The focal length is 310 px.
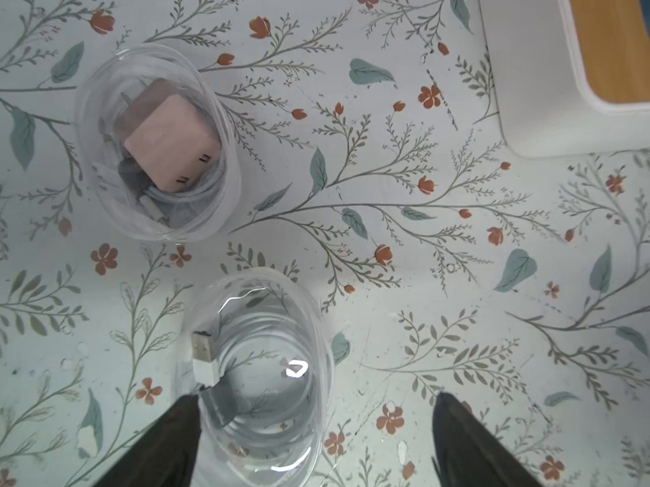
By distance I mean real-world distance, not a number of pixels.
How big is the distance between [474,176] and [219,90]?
0.574 ft

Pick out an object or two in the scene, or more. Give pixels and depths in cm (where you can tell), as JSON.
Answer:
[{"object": "pink charger", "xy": [171, 146], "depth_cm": 16.3}, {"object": "pale coiled cable", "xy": [205, 361]}, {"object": "clear oval case", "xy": [259, 392]}]

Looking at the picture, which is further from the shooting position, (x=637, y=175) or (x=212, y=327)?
(x=637, y=175)

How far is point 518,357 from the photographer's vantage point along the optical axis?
191mm

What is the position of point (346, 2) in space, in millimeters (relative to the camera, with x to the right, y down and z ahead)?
(15, -157, 210)

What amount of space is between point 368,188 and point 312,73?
82mm

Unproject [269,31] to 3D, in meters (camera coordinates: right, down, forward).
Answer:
(-0.037, -0.135, 0.205)

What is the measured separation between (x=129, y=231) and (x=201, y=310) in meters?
0.057

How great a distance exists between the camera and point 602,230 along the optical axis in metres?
0.202

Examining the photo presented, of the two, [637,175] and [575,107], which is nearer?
[575,107]

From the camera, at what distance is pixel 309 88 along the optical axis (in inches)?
7.96

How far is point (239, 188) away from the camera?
0.186 metres

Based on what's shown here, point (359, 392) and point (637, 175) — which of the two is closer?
point (359, 392)

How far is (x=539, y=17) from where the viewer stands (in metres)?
0.174

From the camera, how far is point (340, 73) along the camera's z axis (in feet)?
0.670

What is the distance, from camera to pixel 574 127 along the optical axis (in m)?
0.174

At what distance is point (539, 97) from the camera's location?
0.178 m

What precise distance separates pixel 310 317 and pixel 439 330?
80mm
